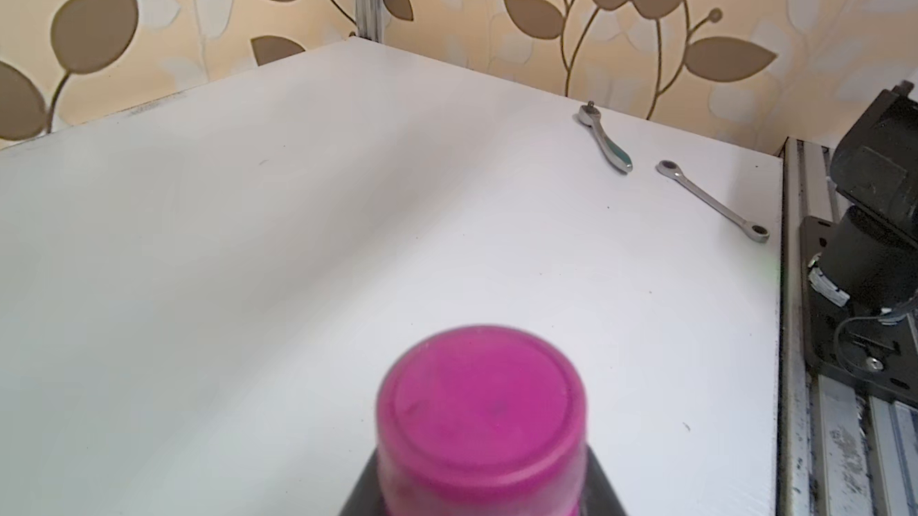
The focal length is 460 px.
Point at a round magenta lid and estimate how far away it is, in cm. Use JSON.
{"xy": [481, 409], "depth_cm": 7.4}
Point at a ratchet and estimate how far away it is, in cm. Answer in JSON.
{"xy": [609, 149], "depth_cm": 53.5}
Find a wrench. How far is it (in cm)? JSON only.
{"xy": [712, 200], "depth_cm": 47.5}
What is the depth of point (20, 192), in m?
0.41
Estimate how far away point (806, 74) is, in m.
0.59
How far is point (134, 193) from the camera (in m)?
0.42
